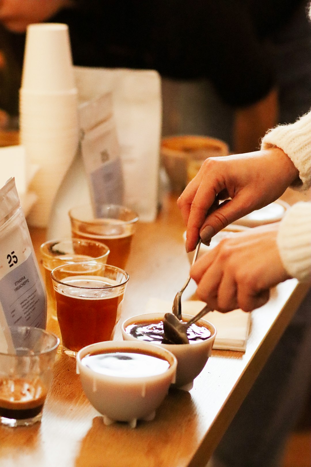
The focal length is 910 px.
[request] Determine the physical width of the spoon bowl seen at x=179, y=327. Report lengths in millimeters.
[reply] About 34 mm
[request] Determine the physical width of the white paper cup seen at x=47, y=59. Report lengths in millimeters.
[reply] About 68 mm
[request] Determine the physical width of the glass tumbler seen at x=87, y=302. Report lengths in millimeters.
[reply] About 70 mm
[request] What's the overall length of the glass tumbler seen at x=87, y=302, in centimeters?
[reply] About 9.9 cm
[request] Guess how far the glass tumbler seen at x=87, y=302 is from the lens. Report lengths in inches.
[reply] About 36.4 in
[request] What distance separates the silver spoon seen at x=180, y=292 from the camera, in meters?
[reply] About 0.949 m
